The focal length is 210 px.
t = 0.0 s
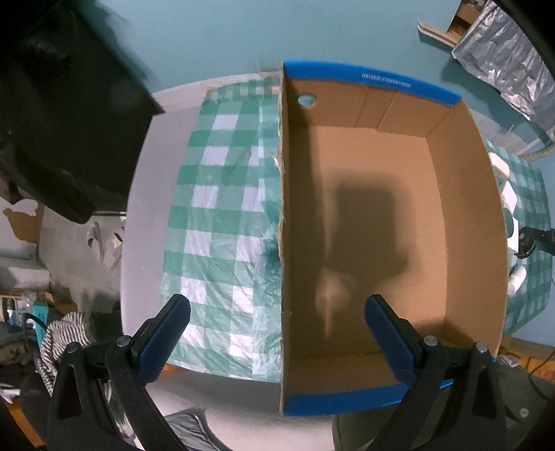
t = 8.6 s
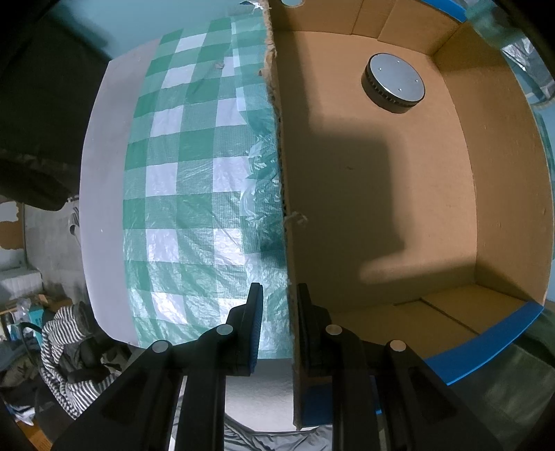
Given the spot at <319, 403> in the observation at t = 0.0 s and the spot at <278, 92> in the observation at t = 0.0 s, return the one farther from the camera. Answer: spot at <278, 92> in the observation at t = 0.0 s
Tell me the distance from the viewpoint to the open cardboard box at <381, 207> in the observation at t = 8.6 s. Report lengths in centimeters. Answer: 16.6
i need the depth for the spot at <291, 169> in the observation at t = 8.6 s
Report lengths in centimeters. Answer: 16.6
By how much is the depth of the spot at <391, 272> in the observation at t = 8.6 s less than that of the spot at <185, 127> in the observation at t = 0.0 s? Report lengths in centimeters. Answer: 11.6
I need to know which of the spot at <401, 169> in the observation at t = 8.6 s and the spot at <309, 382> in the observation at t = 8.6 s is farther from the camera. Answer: spot at <401, 169> in the observation at t = 8.6 s
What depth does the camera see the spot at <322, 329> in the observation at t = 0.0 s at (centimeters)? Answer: 22.5
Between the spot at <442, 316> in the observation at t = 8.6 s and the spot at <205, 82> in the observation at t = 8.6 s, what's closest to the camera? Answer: spot at <442, 316> in the observation at t = 8.6 s
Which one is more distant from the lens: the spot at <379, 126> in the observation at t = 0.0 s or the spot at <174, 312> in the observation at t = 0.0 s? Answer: spot at <379, 126> in the observation at t = 0.0 s
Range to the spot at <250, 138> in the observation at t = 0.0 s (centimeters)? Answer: 27.0
